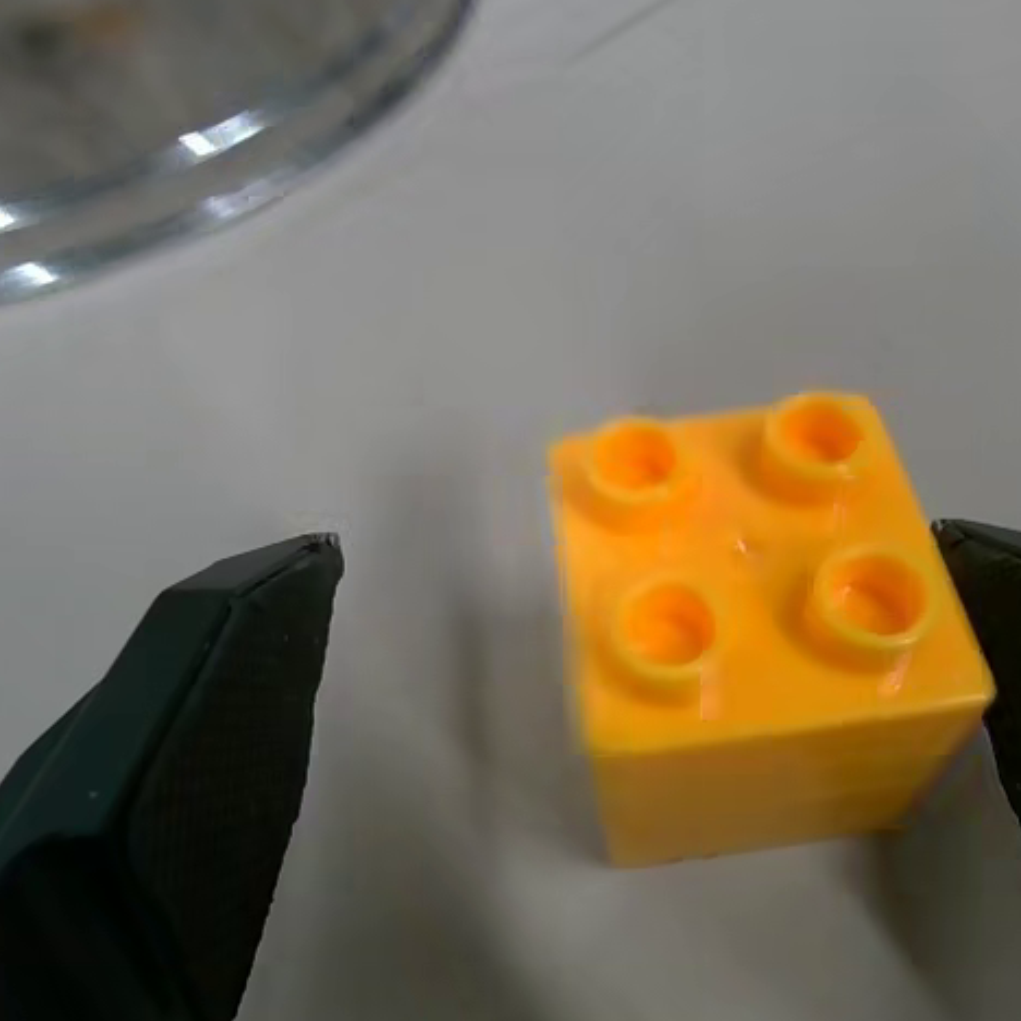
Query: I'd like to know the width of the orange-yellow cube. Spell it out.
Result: three centimetres
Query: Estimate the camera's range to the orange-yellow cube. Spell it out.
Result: seven centimetres
